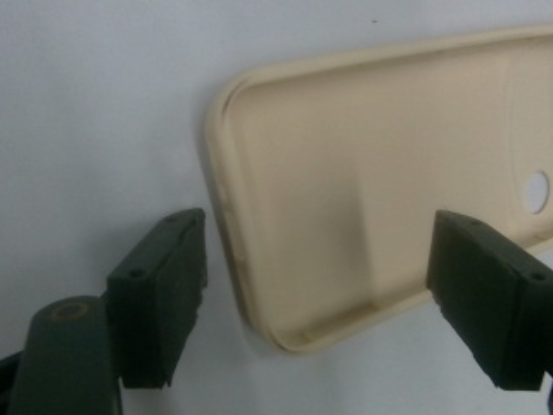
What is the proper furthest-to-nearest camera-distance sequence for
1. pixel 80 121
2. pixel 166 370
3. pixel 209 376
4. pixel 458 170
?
pixel 458 170 → pixel 209 376 → pixel 80 121 → pixel 166 370

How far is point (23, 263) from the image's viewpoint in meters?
0.091

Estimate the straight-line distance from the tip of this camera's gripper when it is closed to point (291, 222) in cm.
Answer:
0.7

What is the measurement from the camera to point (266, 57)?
0.343ft

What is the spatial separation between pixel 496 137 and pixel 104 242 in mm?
138

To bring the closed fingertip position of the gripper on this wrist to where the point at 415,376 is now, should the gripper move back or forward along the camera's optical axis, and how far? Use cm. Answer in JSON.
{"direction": "forward", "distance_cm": 2.8}

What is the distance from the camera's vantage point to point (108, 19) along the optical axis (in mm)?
89

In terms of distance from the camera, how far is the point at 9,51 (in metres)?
0.084

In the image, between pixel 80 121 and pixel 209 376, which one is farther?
pixel 209 376

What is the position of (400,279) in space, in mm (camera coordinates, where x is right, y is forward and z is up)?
(43, 130, -25)

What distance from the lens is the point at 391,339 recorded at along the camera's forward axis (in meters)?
0.132

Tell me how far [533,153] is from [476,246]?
9.8 centimetres

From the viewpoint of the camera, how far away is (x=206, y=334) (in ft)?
0.361

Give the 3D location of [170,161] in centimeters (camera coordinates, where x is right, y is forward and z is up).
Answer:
(-2.8, 10.0, 1.2)

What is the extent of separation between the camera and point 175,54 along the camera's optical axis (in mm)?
96

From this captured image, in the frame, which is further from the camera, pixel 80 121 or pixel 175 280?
pixel 80 121

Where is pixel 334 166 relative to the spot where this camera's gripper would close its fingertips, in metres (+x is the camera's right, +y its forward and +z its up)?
(0.007, 0.005, 0.019)

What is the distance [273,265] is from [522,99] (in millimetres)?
116

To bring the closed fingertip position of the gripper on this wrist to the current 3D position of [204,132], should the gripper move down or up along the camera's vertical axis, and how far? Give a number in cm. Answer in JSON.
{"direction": "up", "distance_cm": 2.7}

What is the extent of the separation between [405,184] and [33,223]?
10.9cm

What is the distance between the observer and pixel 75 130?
9.0 centimetres

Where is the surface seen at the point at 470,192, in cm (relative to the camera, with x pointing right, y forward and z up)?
(7.2, 13.7, 0.5)

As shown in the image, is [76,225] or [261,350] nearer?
[76,225]

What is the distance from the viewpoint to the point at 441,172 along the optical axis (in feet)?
0.432

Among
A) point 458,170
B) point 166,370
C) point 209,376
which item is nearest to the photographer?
point 166,370

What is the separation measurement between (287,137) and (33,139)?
64 millimetres

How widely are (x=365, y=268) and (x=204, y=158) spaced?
0.209ft
